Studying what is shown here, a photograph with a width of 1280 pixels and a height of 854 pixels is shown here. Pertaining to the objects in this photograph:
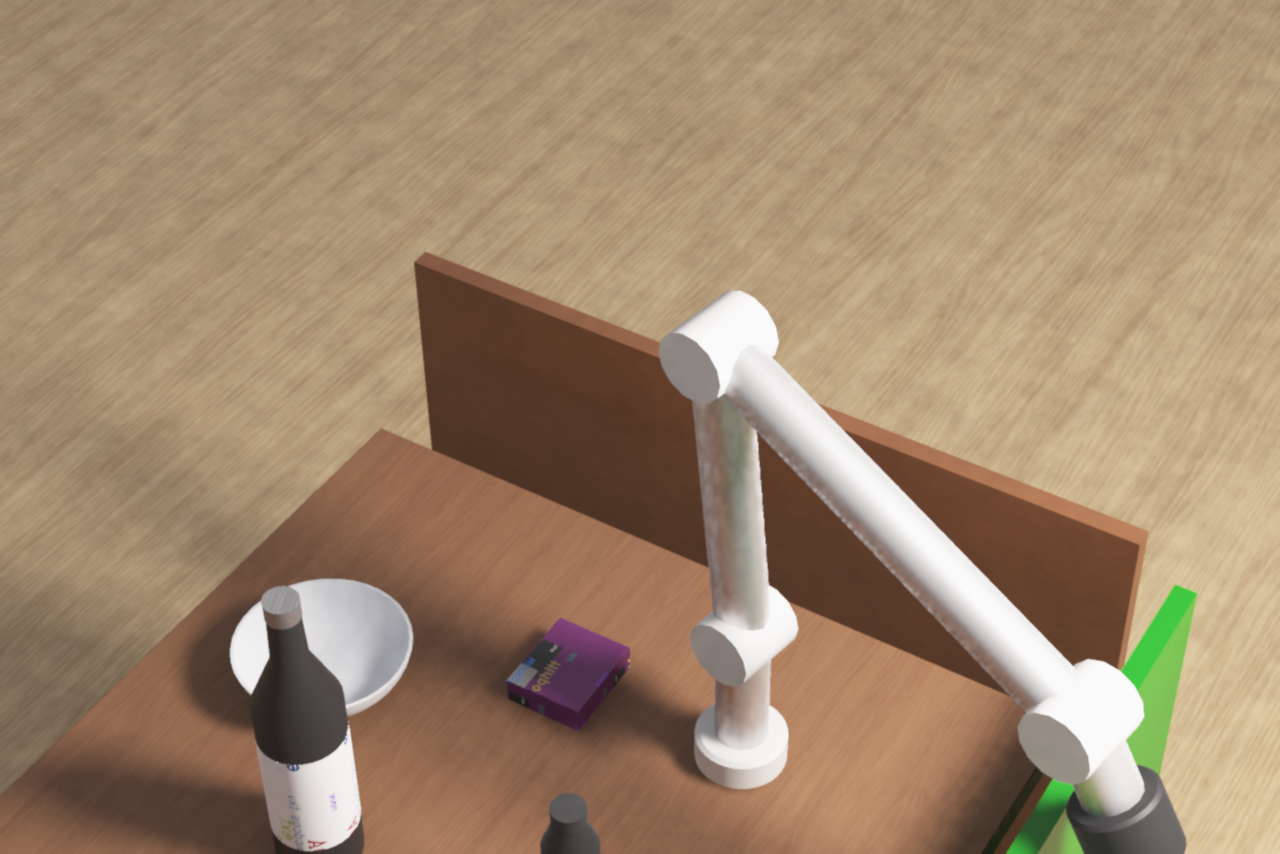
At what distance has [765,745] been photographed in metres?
2.069

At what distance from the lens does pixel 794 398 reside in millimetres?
1779

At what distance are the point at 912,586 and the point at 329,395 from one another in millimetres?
1803

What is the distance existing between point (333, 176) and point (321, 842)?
199.5 cm

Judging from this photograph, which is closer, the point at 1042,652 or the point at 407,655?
the point at 1042,652

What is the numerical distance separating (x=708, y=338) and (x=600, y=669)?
1.549 ft

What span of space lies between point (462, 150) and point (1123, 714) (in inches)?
92.54

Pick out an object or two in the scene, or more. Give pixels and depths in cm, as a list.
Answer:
- bottle (303, 740): 189.1 cm

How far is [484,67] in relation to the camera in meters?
4.042

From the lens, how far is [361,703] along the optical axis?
209.5 centimetres

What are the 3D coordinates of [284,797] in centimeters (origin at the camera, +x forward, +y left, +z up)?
(194.2, 29.0, -30.2)

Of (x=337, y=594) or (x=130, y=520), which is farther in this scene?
(x=130, y=520)

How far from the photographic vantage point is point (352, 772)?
6.449 ft

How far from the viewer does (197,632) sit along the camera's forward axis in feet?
7.300

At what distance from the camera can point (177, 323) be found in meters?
3.544

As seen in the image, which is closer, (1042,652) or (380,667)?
(1042,652)

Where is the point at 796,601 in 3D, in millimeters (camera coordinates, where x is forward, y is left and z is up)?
(2387, -157, -175)

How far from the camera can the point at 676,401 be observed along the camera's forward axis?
2.307 meters
